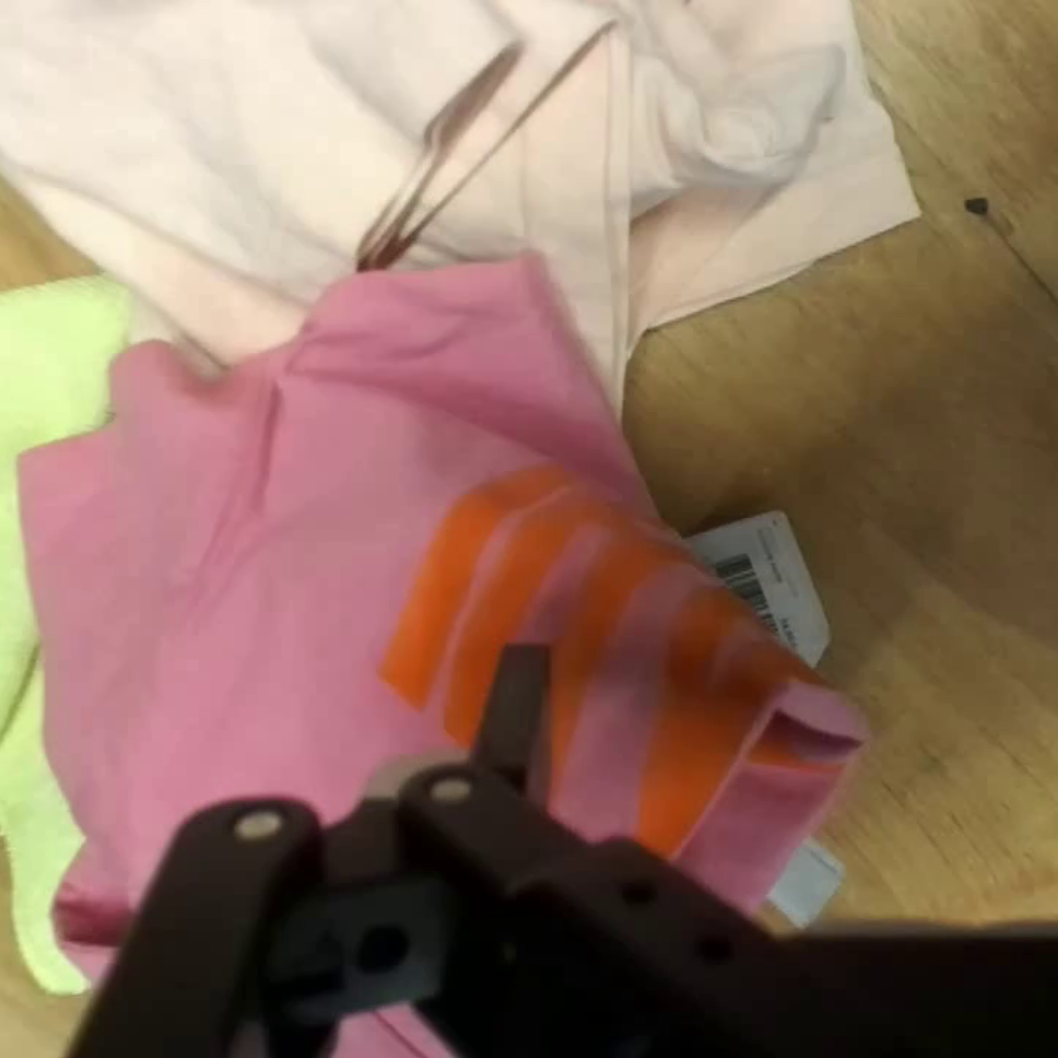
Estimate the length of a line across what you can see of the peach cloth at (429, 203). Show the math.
Physical size ~ 20.7 cm
Edge pixels: (33, 203), (914, 203)
Apparent size = 914 - 33 = 881 px
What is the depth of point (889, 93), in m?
0.281
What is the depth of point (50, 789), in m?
0.305
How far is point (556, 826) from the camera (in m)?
0.108
